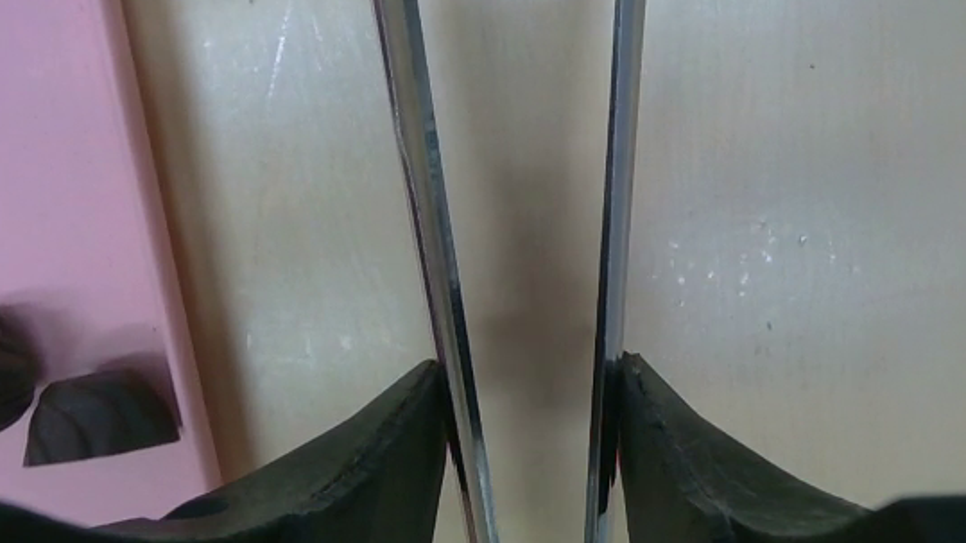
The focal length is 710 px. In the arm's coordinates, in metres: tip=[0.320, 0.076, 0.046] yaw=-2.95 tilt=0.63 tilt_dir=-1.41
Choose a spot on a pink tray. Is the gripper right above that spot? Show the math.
Pink tray: at (74, 232)
Spot straight below the gripper: (533, 350)
Error right in the image ≈ -0.098 m
Error up in the image ≈ 0.030 m
Image right, in the arm's axes = (cos(yaw), sin(yaw)) = (cos(-2.95), sin(-2.95)) = (-0.982, -0.190)
Image up, in the arm's axes = (-sin(yaw), cos(yaw)) = (0.190, -0.982)
Move = error right · image right + error up · image up = -0.098 · (-0.982, -0.190) + 0.030 · (0.190, -0.982) = (0.102, -0.011) m
New position = tip + move = (0.320, 0.076) + (0.102, -0.011) = (0.422, 0.065) m
Distance to move = √(0.102² + (-0.011)²) = 0.103 m
Lined up (within 0.02 m)? 0.103 ≥ 0.02, so no
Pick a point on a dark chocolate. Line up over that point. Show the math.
Dark chocolate: at (106, 413)
Spot straight below the gripper: (533, 350)
Error right in the image ≈ -0.088 m
Error up in the image ≈ -0.005 m
Image right, in the arm's axes = (cos(yaw), sin(yaw)) = (cos(-2.95), sin(-2.95)) = (-0.982, -0.190)
Image up, in the arm's axes = (-sin(yaw), cos(yaw)) = (0.190, -0.982)
Move = error right · image right + error up · image up = -0.088 · (-0.982, -0.190) + (-0.005) · (0.190, -0.982) = (0.085, 0.022) m
New position = tip + move = (0.320, 0.076) + (0.085, 0.022) = (0.405, 0.098) m
Distance to move = √(0.085² + 0.022²) = 0.088 m
Lined up before moving (within 0.02 m)? 0.088 ≥ 0.02, so no
